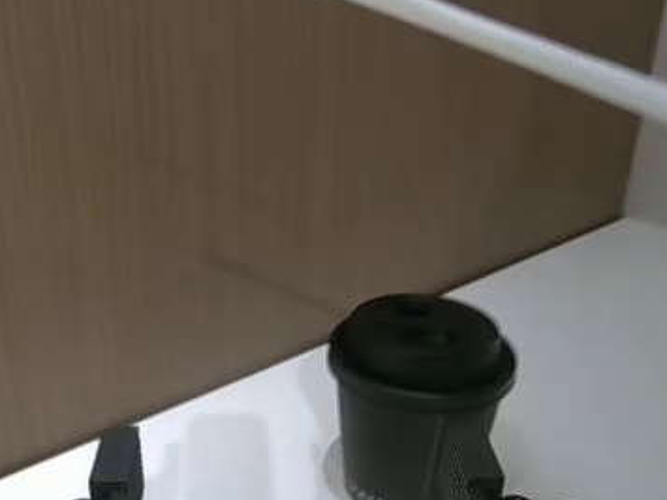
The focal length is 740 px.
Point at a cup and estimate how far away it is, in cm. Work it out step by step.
Pixel: (419, 435)
Opposite edges: (339, 410), (495, 410)
Span in pixels = 495 − 339 = 156 px
True span ≈ 6.9 cm
Distance = focal length × true span ÷ span in pixels = 740 × 6.9 ÷ 156 = 32.7 cm
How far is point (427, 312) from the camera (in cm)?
32.9
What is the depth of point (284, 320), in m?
0.50
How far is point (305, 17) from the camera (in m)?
0.42
